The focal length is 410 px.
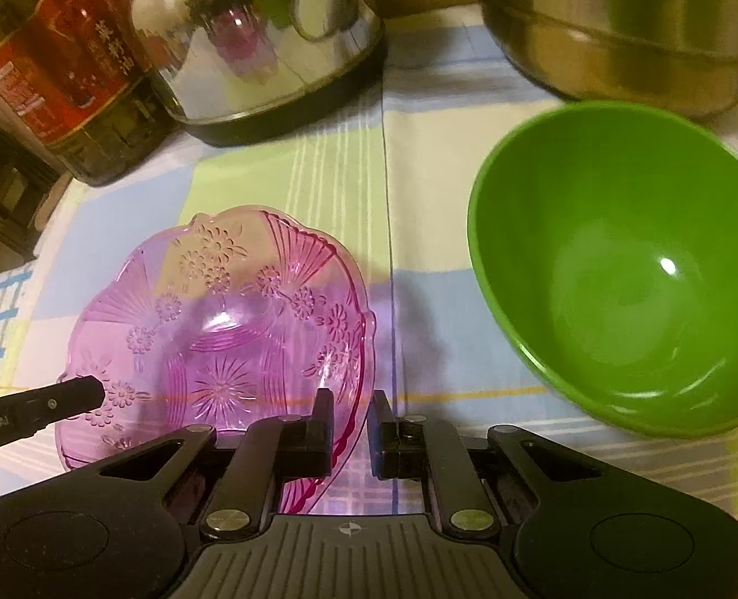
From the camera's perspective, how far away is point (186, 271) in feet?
0.664

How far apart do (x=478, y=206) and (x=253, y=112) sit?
0.241 m

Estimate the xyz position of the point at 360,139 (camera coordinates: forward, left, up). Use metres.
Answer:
(0.306, 0.005, 0.124)

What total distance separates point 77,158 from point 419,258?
0.375 m

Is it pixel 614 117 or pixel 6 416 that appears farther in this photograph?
pixel 614 117

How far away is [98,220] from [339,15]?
303 mm

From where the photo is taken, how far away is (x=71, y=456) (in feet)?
0.472

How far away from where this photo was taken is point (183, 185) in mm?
340

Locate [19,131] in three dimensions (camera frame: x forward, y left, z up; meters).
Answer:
(1.375, 1.700, 0.835)

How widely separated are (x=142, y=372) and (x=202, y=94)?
0.241 metres

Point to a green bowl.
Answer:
(629,272)

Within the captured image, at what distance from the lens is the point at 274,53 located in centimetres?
27.4

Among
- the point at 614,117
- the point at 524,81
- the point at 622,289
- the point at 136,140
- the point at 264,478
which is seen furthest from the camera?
the point at 136,140

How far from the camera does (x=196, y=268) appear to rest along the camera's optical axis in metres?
0.203

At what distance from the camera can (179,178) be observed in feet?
1.137

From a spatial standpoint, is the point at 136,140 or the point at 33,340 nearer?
the point at 33,340

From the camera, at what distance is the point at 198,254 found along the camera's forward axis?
201 millimetres

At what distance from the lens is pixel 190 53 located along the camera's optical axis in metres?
0.270
